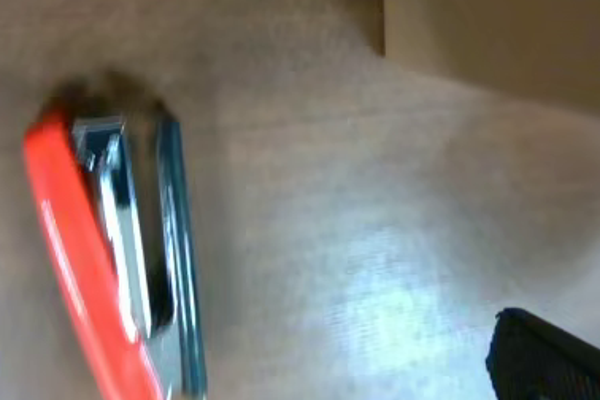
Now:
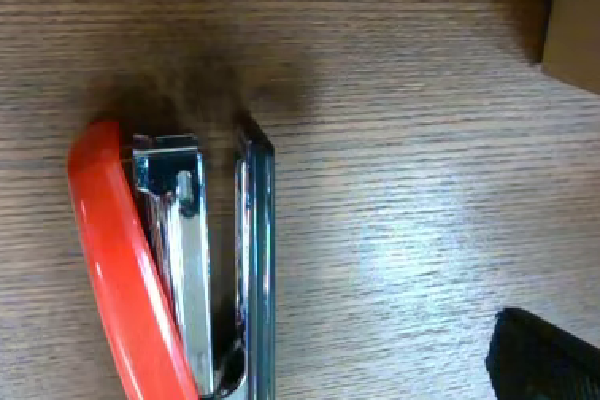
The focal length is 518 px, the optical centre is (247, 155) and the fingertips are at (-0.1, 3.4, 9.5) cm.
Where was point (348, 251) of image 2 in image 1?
[256, 218]
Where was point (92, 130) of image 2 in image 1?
[42, 119]
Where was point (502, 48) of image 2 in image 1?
[353, 46]
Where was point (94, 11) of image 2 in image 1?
[39, 30]
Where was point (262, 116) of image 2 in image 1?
[173, 105]
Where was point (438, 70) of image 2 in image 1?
[307, 65]
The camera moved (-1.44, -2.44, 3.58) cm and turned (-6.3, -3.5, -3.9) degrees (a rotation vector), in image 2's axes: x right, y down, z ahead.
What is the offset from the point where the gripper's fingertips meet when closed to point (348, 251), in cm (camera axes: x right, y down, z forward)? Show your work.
Match in image 1: (256, 218)
Lens distortion: small
With the camera's turn undone = (256, 218) rotated by (6.3, 3.5, 3.9) degrees = (285, 162)
Shift in y = 162 - 251 = -89 px
Pixels from centre = 162 - 155 = 7 px
Depth = (focal length × move down - pixels from centre × move ahead) / shift = (518 × (-2.44) - 7 × 3.58) / (-89) = (-1263.92 - 25.06) / (-89) = -1288.98 / (-89) = 14.5 cm
Right of the camera = (x - centre x) × depth / focal length = (348 - 247) × 14.5 / 518 = 2.8 cm
Down from the camera = (y - centre y) × depth / focal length = (251 - 155) × 14.5 / 518 = 2.7 cm
Offset = (right, down, depth) - fingertips = (2.8, 2.7, 14.5) - (-0.1, 3.4, 9.5) = (2.9, -0.7, 5.0) cm
Is that point where the fingertips would close? no
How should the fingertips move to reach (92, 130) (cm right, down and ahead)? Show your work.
Match in image 1: (42, 119)
Lens distortion: small
With the camera's turn undone = (42, 119) rotated by (6.3, 3.5, 3.9) degrees = (80, 50)
Shift in y = 50 - 130 = -80 px
Pixels from centre = 50 - 155 = -105 px
Depth = (focal length × move down - pixels from centre × move ahead) / shift = (518 × (-2.44) - (-105) × 3.58) / (-80) = (-1263.92 - (-375.9)) / (-80) = -888.02 / (-80) = 11.1 cm
Right of the camera = (x - centre x) × depth / focal length = (92 - 247) × 11.1 / 518 = -3.3 cm
Down from the camera = (y - centre y) × depth / focal length = (130 - 155) × 11.1 / 518 = -0.5 cm
Offset = (right, down, depth) - fingertips = (-3.3, -0.5, 11.1) - (-0.1, 3.4, 9.5) = (-3.2, -3.9, 1.6) cm
Is that point where the fingertips would close? no
